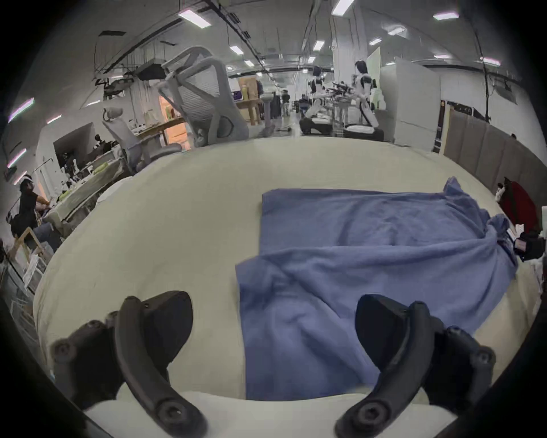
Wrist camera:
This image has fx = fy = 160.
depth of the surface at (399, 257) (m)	0.163
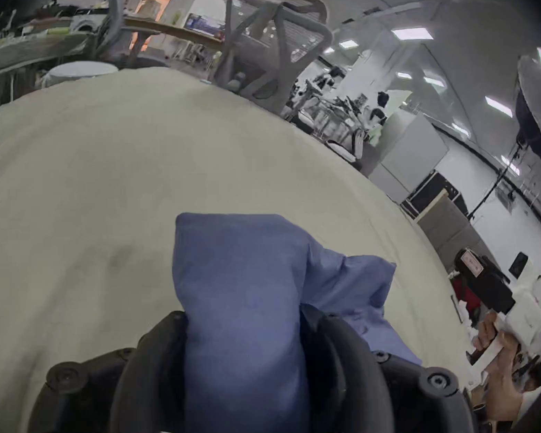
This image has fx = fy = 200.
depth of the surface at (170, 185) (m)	0.184
